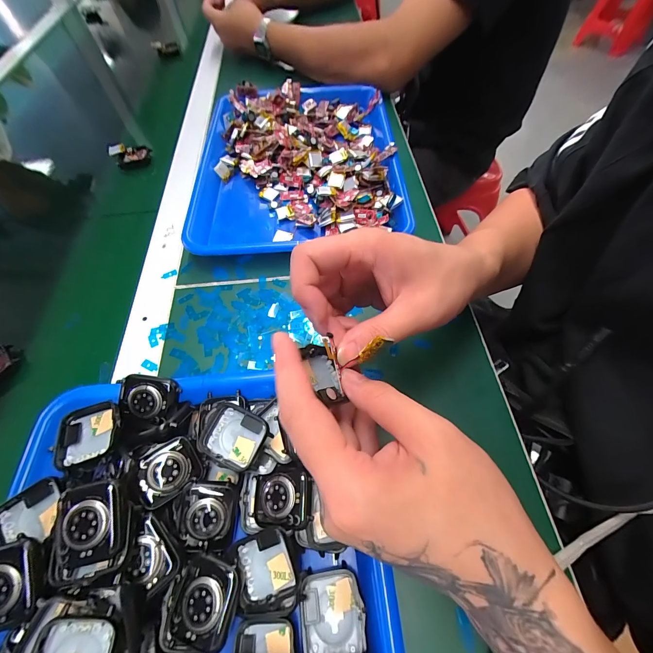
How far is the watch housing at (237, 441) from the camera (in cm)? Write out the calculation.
Opposite edges: (249, 411), (219, 465)
Real size ≈ 4.4 cm
Size in pixels = √((249 - 219)² + (465 - 411)²) = 62 px
Focal length ≈ 310 px
Distance from the camera = focal length · real size / size in pixels = 310 · 4.4 / 62 = 22.0 cm
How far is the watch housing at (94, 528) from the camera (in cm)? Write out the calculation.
Opposite edges: (88, 484), (87, 585)
Real size ≈ 6.0 cm
Size in pixels = √((88 - 87)² + (585 - 484)²) = 101 px
Distance from the camera = focal length · real size / size in pixels = 310 · 6.0 / 101 = 18.4 cm
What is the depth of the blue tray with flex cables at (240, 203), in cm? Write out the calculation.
Opposite edges: (184, 221), (415, 221)
Real size ≈ 30.7 cm
Size in pixels = 415 - 184 = 231 px
Distance from the camera = focal length · real size / size in pixels = 310 · 30.7 / 231 = 41.2 cm
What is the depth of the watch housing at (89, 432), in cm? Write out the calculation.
Opposite edges: (114, 403), (57, 468)
Real size ≈ 6.1 cm
Size in pixels = √((114 - 57)² + (468 - 403)²) = 86 px
Distance from the camera = focal length · real size / size in pixels = 310 · 6.1 / 86 = 22.0 cm
